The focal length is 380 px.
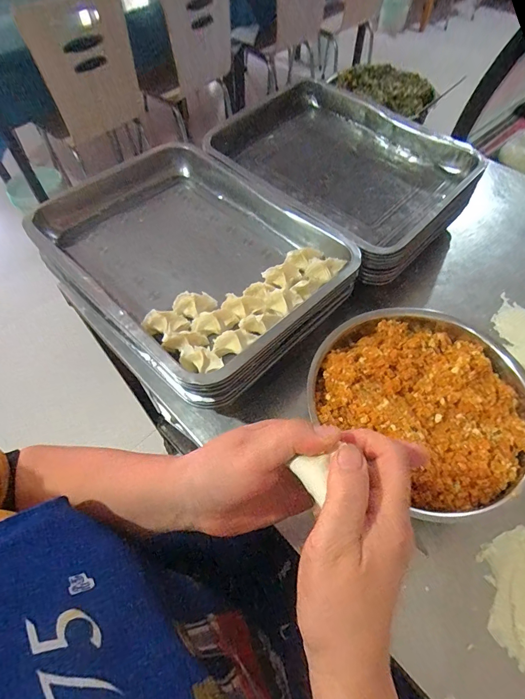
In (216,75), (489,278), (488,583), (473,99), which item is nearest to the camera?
(488,583)

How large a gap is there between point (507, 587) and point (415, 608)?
9.5 centimetres

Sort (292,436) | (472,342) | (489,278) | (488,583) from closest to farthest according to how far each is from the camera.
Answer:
(292,436) → (488,583) → (472,342) → (489,278)

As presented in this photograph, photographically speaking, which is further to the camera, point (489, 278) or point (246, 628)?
point (489, 278)

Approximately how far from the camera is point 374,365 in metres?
0.416

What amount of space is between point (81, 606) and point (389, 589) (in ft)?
0.551

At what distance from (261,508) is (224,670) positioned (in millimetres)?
114

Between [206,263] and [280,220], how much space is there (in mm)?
132

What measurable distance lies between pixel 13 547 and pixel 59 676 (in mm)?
70

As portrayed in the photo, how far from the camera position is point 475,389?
1.336ft

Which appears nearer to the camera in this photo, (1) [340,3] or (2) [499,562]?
(2) [499,562]

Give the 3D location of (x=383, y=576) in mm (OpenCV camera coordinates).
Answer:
(65, 122, 206)

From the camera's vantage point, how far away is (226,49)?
5.794 ft

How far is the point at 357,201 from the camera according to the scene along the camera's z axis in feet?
2.030

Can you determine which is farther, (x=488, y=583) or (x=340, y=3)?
(x=340, y=3)

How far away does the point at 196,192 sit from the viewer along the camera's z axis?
629 mm

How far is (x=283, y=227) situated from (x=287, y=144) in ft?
0.747

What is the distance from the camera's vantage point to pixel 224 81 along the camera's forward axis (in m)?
2.000

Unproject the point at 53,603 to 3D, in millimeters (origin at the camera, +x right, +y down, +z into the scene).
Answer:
(-111, 135, 203)

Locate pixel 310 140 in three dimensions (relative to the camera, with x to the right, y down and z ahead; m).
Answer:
(0.087, -0.384, 0.701)

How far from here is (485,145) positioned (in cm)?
142.6

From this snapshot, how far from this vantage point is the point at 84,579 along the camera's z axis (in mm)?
220

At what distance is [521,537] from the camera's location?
397mm
